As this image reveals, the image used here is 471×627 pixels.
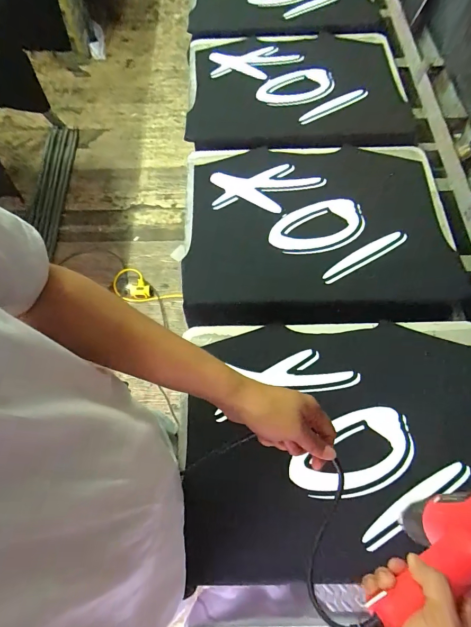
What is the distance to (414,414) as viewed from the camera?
60.4 centimetres

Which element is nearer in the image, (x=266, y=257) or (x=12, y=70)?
(x=266, y=257)

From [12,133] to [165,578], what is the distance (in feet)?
7.604

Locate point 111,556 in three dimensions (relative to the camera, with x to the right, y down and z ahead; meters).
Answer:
(-0.082, 0.161, 0.220)

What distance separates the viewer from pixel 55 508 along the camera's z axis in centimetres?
19.8

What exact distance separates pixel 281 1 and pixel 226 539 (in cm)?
145.7

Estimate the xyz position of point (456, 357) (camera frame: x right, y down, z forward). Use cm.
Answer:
(39.4, 8.1, 64.1)

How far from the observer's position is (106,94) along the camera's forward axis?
2.122 m

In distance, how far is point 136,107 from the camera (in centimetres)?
206.8

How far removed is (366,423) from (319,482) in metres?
0.127

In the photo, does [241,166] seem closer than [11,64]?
Yes

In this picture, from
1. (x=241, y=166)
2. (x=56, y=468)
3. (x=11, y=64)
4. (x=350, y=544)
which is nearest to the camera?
(x=56, y=468)

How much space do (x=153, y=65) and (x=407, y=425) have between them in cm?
242.4

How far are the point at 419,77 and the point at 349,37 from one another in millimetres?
240

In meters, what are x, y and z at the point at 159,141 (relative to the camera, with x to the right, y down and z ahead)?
(-0.409, -0.917, 1.926)

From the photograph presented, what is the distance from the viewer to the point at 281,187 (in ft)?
2.672

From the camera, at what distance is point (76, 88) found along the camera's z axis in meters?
2.182

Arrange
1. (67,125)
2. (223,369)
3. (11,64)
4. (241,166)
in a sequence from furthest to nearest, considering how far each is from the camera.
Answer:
(67,125) > (11,64) > (241,166) > (223,369)

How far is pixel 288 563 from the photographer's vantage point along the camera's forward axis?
0.492 meters

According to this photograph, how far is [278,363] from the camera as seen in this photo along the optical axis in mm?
632

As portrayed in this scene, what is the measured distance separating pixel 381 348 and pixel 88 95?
2.324 meters

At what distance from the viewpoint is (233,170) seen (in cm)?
83.6
